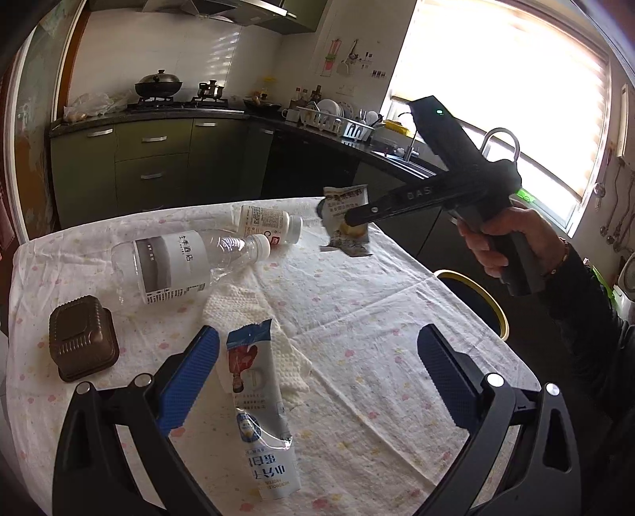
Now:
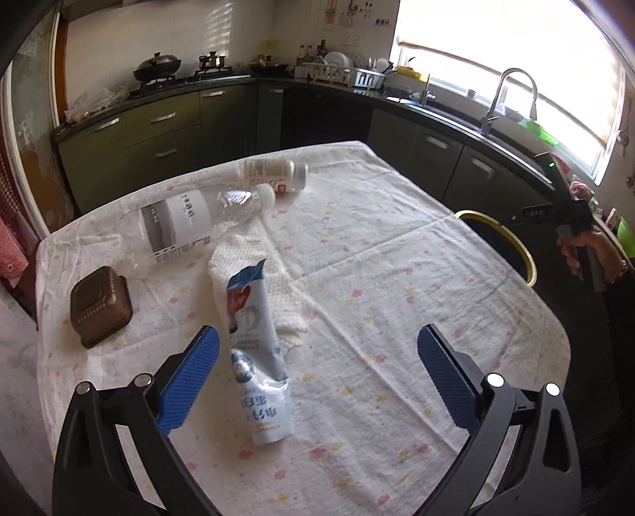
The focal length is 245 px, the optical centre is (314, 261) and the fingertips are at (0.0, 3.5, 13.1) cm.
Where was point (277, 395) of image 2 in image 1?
[284, 454]
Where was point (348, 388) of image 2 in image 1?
[345, 443]
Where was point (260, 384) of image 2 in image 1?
[268, 443]
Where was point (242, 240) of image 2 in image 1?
[236, 291]
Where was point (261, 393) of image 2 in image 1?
[269, 452]
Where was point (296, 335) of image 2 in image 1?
[296, 394]
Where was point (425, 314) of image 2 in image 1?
[411, 373]
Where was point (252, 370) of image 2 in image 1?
[258, 429]
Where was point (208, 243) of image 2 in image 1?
[201, 290]
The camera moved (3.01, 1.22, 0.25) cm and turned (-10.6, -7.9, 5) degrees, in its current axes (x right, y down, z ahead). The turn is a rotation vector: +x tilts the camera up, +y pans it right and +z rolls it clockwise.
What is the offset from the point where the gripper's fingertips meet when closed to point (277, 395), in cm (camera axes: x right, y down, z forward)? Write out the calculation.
In image 1: (284, 454)
Lens distortion: large, but it mostly cancels out here
With the camera's turn undone = (284, 454) rotated by (10.6, 7.9, -5) degrees = (333, 389)
Shift in x = 333 - 277 = 56 px
Pixels from centre = 333 - 314 = 19 px
Depth = (focal length * move right - pixels from centre * move ahead) / shift = (245 * 3.01 - 19 * 0.25) / 56 = (737.45 - 4.75) / 56 = 732.7 / 56 = 13.1 cm
Right of the camera ~ -2.3 cm
Down from the camera ~ 8.1 cm
From the fingertips = (right, down, depth) - fingertips = (-2.3, 8.1, 13.1) - (0.0, 3.5, 13.1) = (-2.3, 4.6, 0.0) cm
If I closed now, would that point be between the fingertips? no
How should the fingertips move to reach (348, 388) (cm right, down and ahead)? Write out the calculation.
In image 1: (345, 443)
Lens distortion: too large to triangulate
Estimated depth ~ 16.0 cm
Right of the camera ~ 2.5 cm
Down from the camera ~ 9.3 cm
From the fingertips = (right, down, depth) - fingertips = (2.5, 9.3, 16.0) - (0.0, 3.5, 13.1) = (2.5, 5.8, 2.9) cm
If I closed now, would that point be between the fingertips? no
